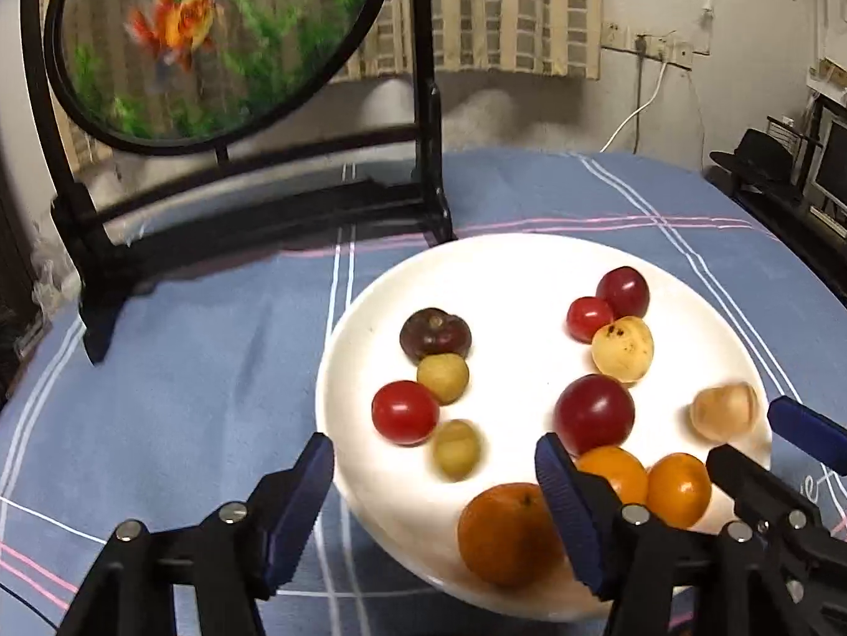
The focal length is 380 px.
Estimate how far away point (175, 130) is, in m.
0.221
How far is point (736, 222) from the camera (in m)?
0.332
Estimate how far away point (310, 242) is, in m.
0.340
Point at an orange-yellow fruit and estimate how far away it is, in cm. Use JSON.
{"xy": [621, 467], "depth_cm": 13.4}
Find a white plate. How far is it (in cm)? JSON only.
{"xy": [514, 285], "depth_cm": 26.4}
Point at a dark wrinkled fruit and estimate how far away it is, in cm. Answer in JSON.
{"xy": [431, 330], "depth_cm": 21.6}
